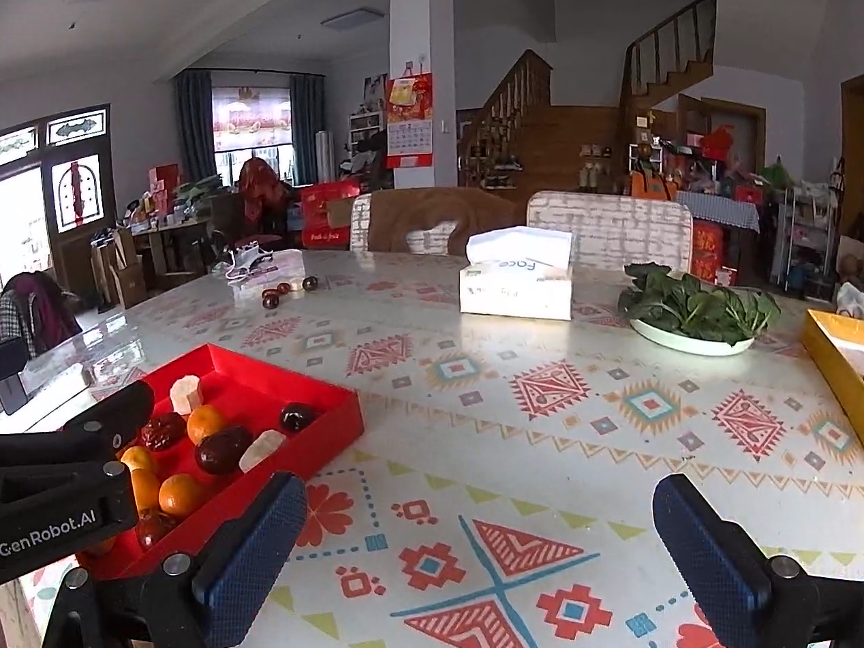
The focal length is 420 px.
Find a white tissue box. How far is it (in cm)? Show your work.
Position in the image: (521, 287)
Endpoints: (460, 284), (571, 291)
Apparent span = √((571 − 460)² + (291 − 284)²) = 111 px
True span ≈ 13.7 cm
Distance = focal length × true span / apparent span = 420 × 13.7 / 111 = 51.8 cm
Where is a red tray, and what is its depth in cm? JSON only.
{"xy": [249, 389], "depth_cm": 36.9}
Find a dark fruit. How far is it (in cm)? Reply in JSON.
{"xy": [219, 454], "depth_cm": 24.7}
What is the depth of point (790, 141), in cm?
322.0
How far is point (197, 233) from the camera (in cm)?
317.2
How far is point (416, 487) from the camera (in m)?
0.261
